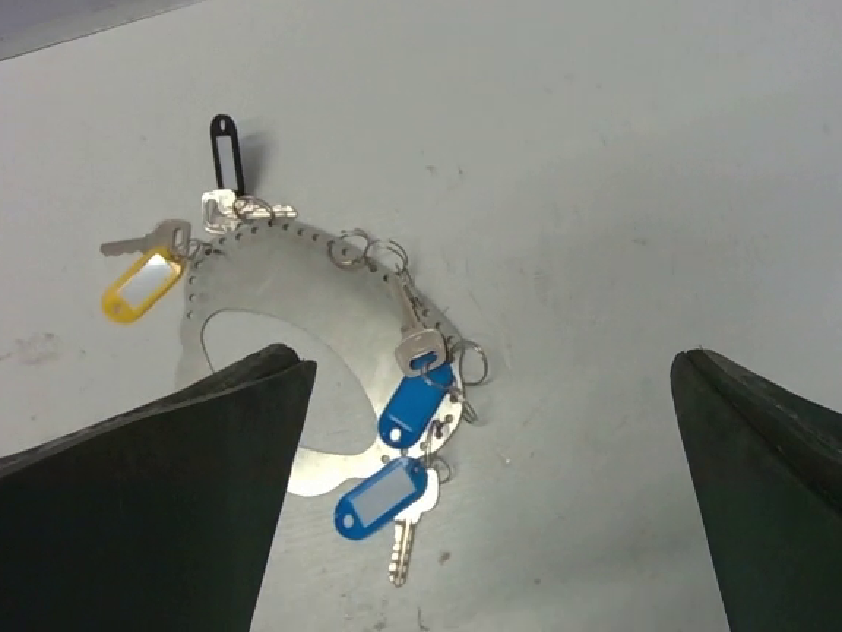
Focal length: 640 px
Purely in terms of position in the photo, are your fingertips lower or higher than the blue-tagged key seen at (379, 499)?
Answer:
Higher
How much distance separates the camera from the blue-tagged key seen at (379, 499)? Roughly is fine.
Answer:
300 millimeters
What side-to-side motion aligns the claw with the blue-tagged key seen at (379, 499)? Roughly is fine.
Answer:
55 millimeters to the left
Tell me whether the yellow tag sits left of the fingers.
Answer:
Yes
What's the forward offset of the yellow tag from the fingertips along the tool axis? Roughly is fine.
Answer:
148 millimeters
